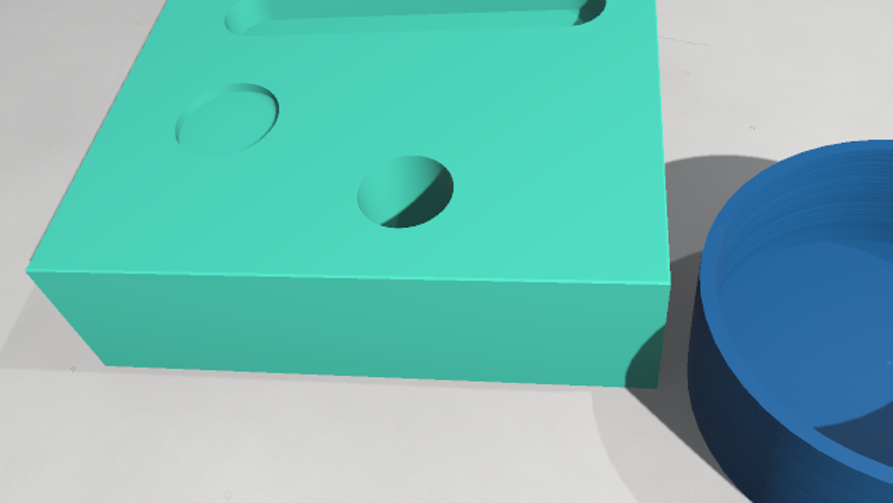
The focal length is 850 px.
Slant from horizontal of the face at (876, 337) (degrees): 0
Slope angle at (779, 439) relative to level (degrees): 90
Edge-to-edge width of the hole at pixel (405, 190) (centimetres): 2.5
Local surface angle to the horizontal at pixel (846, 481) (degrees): 90
